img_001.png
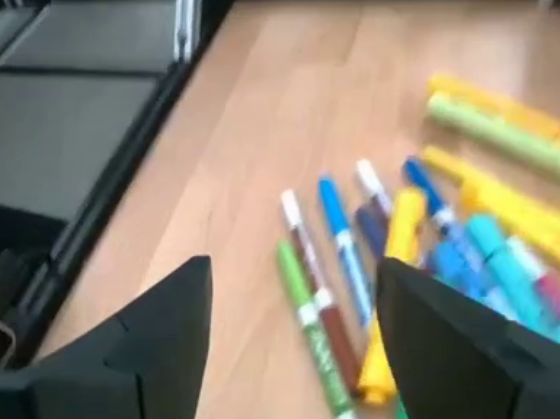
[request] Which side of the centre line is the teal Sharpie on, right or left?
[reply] right
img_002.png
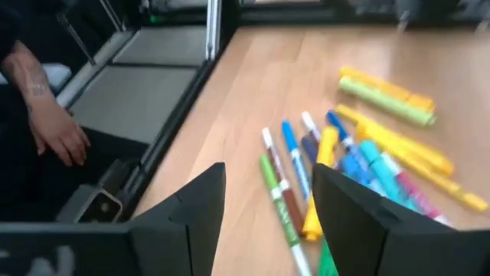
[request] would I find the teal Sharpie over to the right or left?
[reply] right
